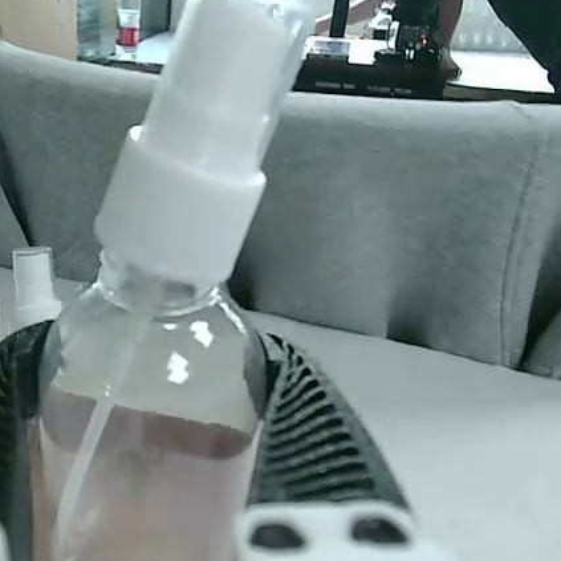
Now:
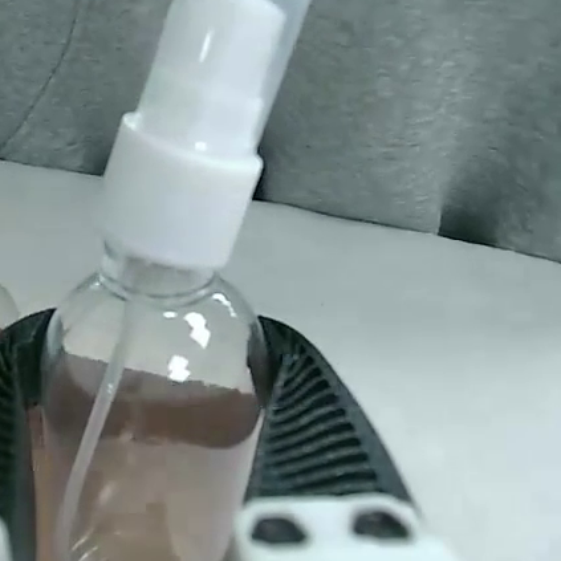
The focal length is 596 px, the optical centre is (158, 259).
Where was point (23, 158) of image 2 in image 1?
[66, 273]
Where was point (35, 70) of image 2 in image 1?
[82, 211]
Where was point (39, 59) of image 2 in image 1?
[86, 203]
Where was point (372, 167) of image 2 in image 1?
[330, 285]
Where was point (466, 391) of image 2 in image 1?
[401, 450]
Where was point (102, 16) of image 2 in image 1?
hidden
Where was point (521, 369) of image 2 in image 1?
[445, 436]
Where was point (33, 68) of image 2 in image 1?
[81, 209]
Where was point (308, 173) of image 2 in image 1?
[284, 288]
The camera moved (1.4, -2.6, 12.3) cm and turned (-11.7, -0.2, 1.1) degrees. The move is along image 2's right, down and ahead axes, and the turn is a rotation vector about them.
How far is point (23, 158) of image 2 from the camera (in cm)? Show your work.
Match in image 1: (66, 273)
Lens distortion: small
Corrected for the turn = (66, 273) rotated by (11.7, 0.2, -1.1) degrees = (66, 152)
Disparity in x = 66 - 23 = 43 px
Pixels from centre = 66 - 158 = -92 px
Depth = (focal length × move right - pixels from centre × move ahead) / disparity = (596 × 1.4 - (-92) × 12.3) / 43 = (834.4 - (-1131.6)) / 43 = 1966 / 43 = 45.7 cm
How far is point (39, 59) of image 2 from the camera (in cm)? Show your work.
Match in image 1: (86, 203)
Lens distortion: small
Corrected for the turn = (86, 203) rotated by (11.7, 0.2, -1.1) degrees = (83, 78)
Disparity in x = 83 - 39 = 44 px
Pixels from centre = 83 - 158 = -75 px
Depth = (focal length × move right - pixels from centre × move ahead) / disparity = (596 × 1.4 - (-75) × 12.3) / 44 = (834.4 - (-922.5)) / 44 = 1756.9 / 44 = 39.9 cm
